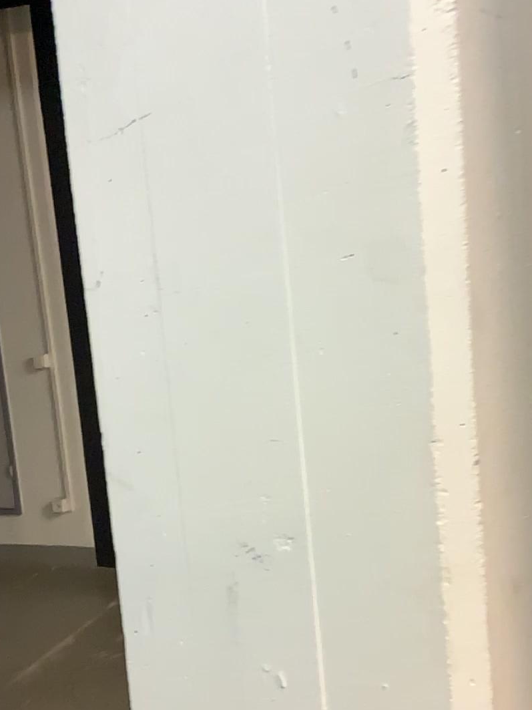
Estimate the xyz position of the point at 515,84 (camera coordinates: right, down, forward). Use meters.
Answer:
(0.18, -0.20, 0.79)

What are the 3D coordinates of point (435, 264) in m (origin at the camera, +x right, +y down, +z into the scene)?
(0.12, -0.06, 0.74)

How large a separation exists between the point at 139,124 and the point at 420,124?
0.27m

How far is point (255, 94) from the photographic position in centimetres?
81

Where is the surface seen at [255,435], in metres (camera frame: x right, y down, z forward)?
(-0.01, 0.06, 0.86)

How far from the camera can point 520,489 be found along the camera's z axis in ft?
2.64

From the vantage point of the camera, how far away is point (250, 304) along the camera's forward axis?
845mm

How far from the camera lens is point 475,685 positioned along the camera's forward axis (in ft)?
2.51

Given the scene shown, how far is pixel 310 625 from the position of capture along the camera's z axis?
85cm

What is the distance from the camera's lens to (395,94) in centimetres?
73

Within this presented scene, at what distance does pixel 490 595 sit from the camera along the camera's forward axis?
77 cm

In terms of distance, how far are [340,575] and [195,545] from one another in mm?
157

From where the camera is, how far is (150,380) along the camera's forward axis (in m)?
0.93

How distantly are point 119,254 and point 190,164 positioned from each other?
0.11 m

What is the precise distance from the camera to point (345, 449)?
31.6 inches
